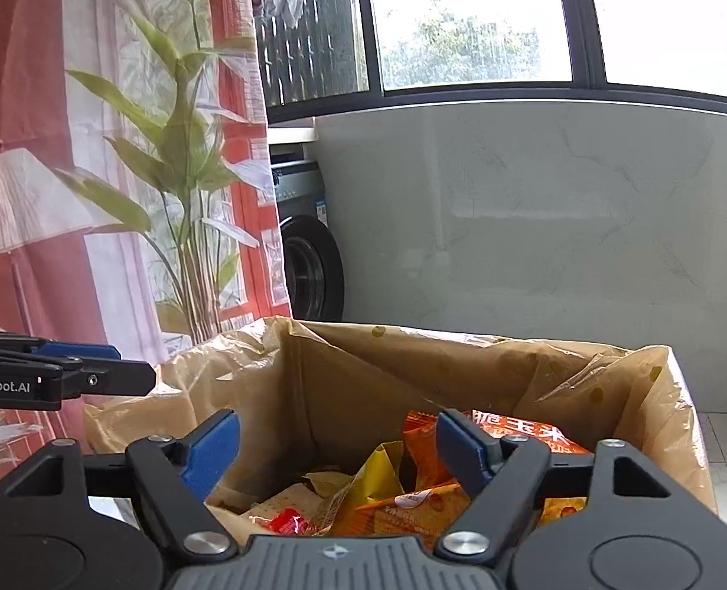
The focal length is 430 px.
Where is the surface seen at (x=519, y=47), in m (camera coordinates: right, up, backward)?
(0.517, 0.805, -1.214)

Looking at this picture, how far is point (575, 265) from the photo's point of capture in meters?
1.239

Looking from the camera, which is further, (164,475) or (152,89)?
(152,89)

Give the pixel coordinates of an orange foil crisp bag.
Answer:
(423, 511)

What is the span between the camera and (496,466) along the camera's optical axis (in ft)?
0.291

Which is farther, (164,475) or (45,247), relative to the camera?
(45,247)

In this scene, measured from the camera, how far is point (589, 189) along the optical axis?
115.1cm

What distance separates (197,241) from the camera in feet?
2.141

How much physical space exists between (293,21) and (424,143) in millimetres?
706

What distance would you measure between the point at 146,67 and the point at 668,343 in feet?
5.033

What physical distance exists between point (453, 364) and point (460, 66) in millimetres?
1325

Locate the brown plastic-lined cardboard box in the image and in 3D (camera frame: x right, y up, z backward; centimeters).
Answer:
(339,368), at (-1.8, -5.6, -33.4)

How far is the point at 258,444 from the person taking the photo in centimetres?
32.4

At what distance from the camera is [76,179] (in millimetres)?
462

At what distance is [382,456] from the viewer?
0.257 metres

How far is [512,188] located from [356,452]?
3.622ft

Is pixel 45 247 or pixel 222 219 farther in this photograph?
pixel 222 219

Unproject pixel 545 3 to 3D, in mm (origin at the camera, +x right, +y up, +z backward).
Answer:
(607, 949, -1123)

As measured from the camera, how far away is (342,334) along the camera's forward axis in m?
0.336
